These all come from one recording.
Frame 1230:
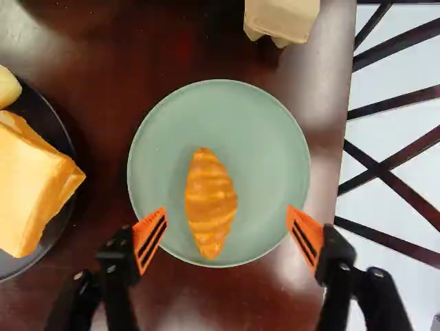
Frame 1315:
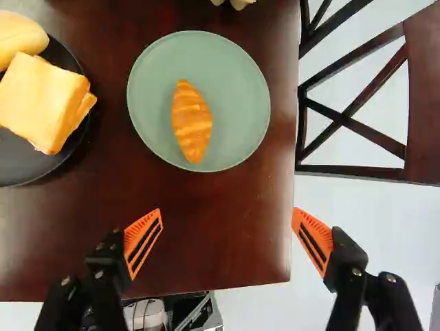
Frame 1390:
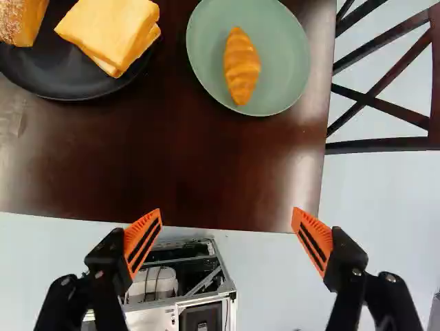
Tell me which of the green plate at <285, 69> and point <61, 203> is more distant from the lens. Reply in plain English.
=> The green plate at <285, 69>.
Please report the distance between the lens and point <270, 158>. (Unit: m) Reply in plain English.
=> It's 0.336 m away.
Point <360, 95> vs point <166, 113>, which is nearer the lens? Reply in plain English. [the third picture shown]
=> The nearer one is point <166, 113>.
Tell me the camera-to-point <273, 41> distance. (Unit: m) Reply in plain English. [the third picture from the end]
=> Estimated at 0.247 m.
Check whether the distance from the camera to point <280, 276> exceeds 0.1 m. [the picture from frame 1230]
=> Yes
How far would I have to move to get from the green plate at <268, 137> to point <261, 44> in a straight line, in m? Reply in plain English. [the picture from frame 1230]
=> Looks like 0.144 m.
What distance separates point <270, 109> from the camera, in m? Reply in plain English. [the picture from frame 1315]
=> Estimated at 0.321 m.
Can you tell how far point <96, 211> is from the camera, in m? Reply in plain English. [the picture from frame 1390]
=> About 0.265 m.
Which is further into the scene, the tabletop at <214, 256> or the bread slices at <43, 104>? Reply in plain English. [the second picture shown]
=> Looks like the tabletop.
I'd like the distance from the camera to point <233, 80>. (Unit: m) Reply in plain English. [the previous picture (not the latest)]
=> About 0.314 m.
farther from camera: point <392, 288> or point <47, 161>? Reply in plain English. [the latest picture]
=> I think point <47, 161>.
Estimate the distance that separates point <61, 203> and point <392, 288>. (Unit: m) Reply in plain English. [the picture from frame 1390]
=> Looks like 0.392 m.
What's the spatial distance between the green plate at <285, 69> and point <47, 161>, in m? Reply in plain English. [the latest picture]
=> roughly 0.455 m
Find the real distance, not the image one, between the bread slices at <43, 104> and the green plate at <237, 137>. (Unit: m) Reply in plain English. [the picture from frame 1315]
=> My estimate is 0.289 m.
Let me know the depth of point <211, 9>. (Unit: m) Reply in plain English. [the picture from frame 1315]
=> Depth: 0.317 m.
